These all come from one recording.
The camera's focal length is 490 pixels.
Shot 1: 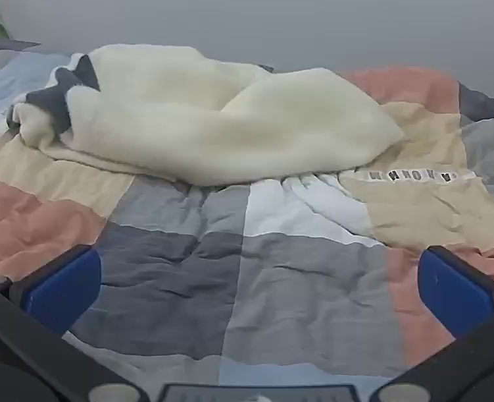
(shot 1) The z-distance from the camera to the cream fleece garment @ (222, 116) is 0.613 meters.
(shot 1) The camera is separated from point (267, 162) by 0.601 meters.
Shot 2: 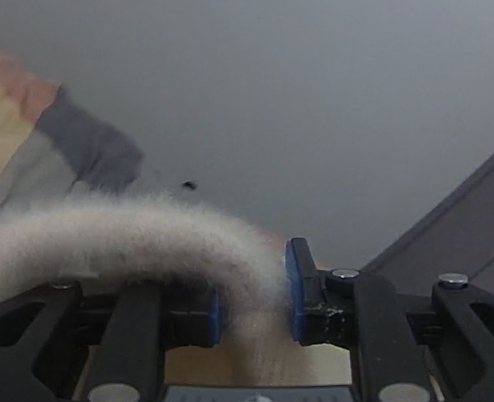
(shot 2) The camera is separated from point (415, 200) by 1.835 meters.
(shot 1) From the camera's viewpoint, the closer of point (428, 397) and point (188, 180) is point (428, 397).
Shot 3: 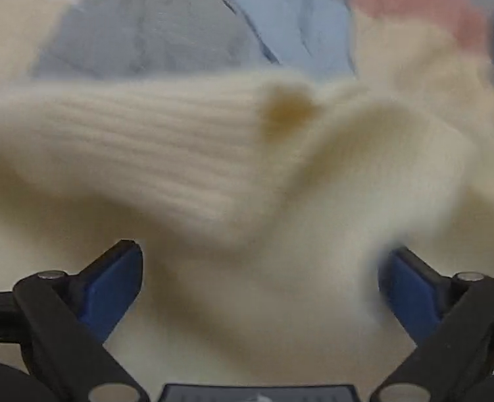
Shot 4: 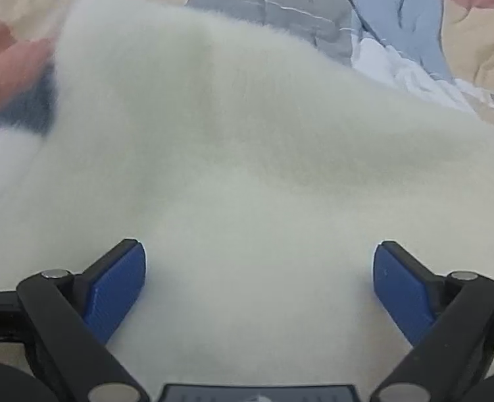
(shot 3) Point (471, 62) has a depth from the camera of 0.584 meters.
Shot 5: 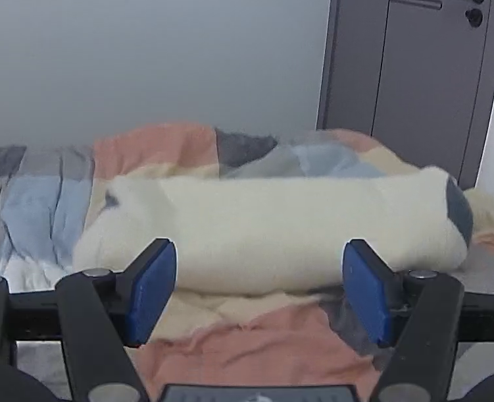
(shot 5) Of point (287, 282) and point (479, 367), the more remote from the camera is point (287, 282).
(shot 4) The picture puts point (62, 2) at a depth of 0.339 meters.
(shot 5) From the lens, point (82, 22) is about 1.655 meters away.
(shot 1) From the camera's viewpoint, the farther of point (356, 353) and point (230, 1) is point (230, 1).
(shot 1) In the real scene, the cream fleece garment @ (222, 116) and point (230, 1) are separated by 1.292 meters, point to point.
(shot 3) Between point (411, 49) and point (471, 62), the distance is 0.118 meters.
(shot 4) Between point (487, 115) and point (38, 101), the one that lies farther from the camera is point (487, 115).
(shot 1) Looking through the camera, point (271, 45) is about 1.816 meters away.
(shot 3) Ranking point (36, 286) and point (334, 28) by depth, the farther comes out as point (334, 28).
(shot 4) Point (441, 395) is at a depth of 0.064 meters.
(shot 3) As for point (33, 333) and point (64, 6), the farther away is point (64, 6).
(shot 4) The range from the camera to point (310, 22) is 0.433 meters.
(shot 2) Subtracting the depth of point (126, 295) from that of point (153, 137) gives 1.560 meters.
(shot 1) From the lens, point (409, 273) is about 0.476 meters away.
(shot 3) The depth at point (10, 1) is 0.313 meters.
